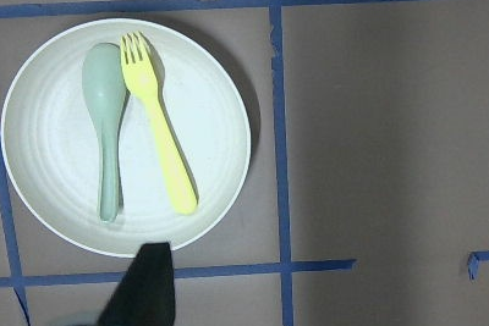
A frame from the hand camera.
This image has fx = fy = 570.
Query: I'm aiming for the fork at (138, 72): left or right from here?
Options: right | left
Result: left
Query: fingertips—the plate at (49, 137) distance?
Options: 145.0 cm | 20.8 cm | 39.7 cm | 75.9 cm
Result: 39.7 cm
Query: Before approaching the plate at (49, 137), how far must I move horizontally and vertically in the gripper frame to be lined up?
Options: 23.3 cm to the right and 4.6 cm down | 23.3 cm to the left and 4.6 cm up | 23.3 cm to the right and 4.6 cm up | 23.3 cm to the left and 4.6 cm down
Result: 23.3 cm to the left and 4.6 cm down
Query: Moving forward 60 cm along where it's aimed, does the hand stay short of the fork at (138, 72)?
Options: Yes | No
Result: No
